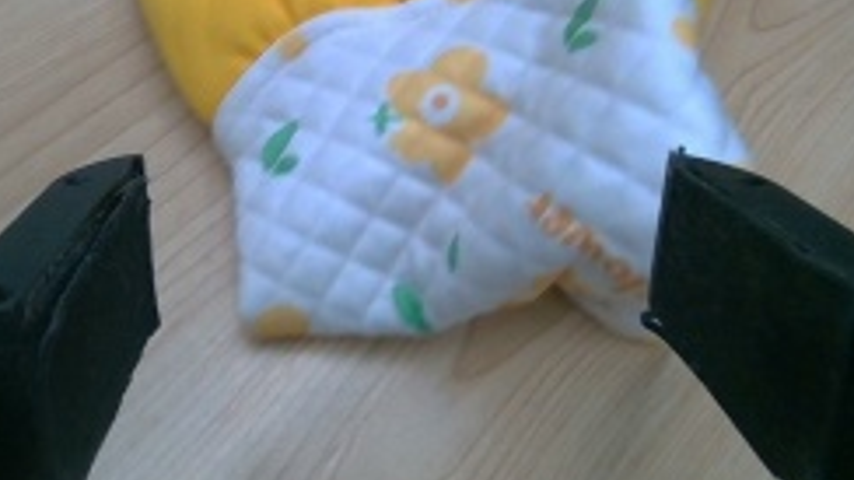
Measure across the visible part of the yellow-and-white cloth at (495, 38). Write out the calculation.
Actual size ≈ 13.1 cm
Edge pixels: (155, 38), (694, 38)
Size in pixels = 694 − 155 = 539 px
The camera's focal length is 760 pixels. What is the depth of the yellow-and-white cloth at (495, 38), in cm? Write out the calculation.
Distance = focal length × actual size ÷ size in pixels = 760 × 13.1 ÷ 539 = 18.5 cm
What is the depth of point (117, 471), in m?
0.165
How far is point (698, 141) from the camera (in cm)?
13.6
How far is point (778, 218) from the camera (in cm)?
8.0
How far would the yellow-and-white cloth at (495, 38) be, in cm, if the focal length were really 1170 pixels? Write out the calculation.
Distance = focal length × actual size ÷ size in pixels = 1170 × 13.1 ÷ 539 = 28.4 cm
